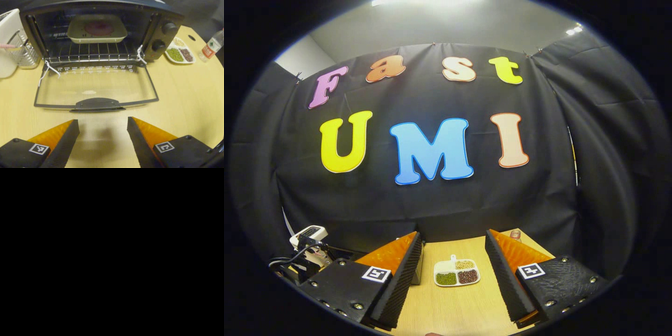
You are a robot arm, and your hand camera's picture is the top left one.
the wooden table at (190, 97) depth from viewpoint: 28.3 cm.
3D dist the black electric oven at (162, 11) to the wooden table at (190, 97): 28.5 cm.
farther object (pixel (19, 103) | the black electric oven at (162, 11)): Pixel (19, 103).
